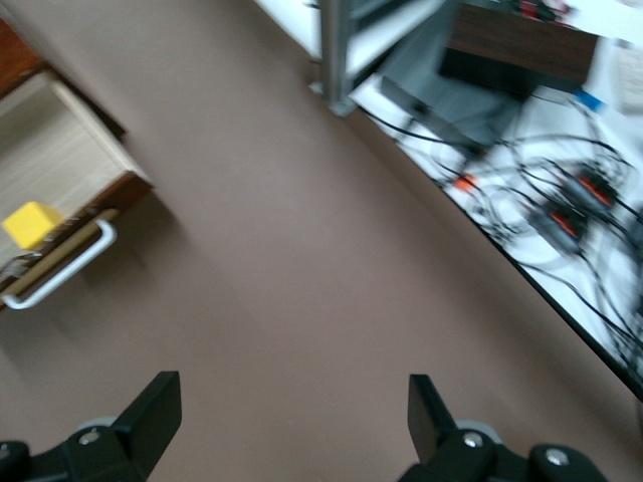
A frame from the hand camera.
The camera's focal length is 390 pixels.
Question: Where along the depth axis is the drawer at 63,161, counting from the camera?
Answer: Its depth is about 0.576 metres.

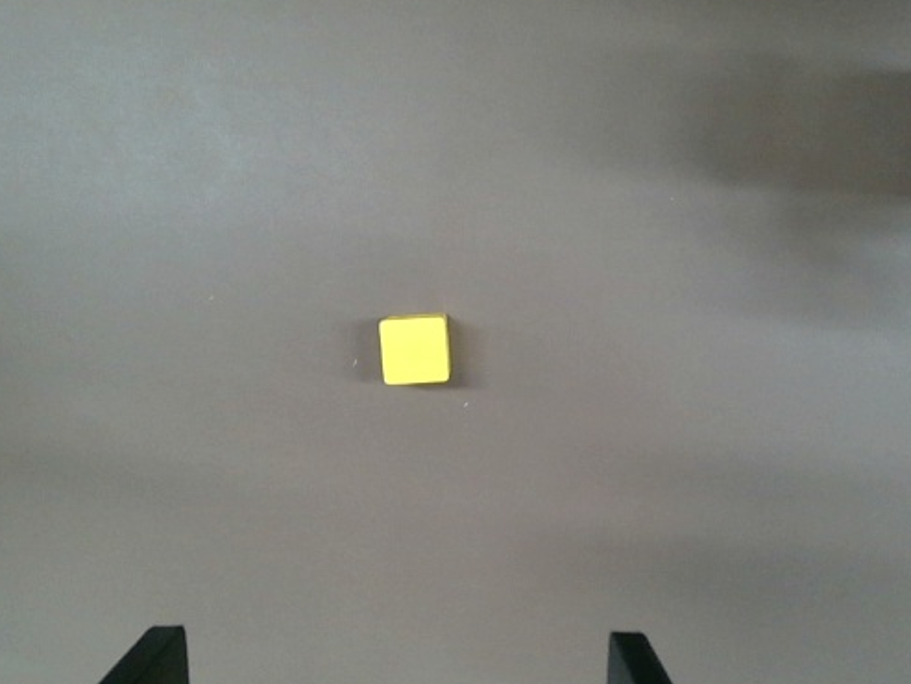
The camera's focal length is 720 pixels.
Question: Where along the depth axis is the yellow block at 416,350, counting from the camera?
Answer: Its depth is about 0.543 metres.

